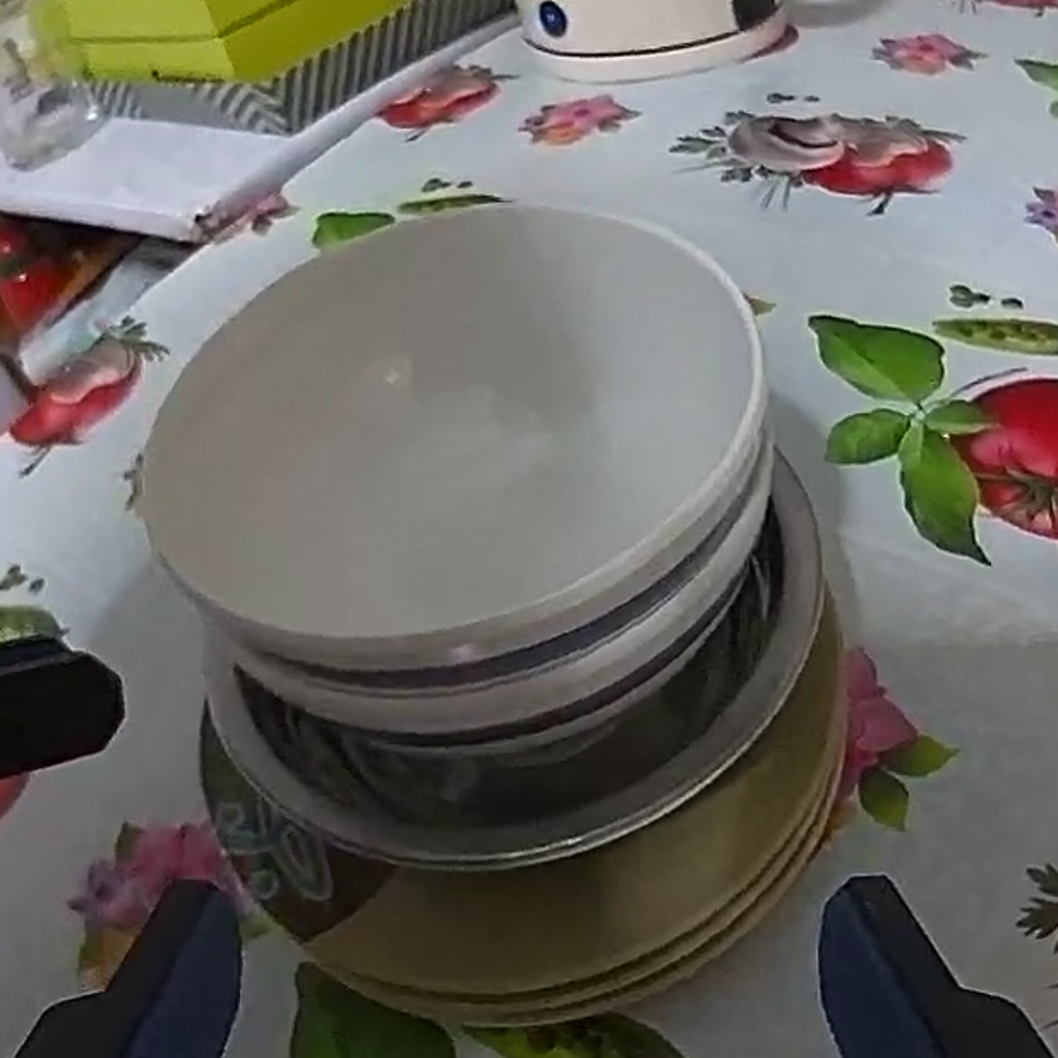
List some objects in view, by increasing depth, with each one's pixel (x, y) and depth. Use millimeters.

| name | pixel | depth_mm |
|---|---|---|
| white bowl | [606, 664] | 157 |
| stainless steel bowl | [554, 789] | 179 |
| beige plate | [638, 904] | 195 |
| white bowl | [456, 438] | 199 |

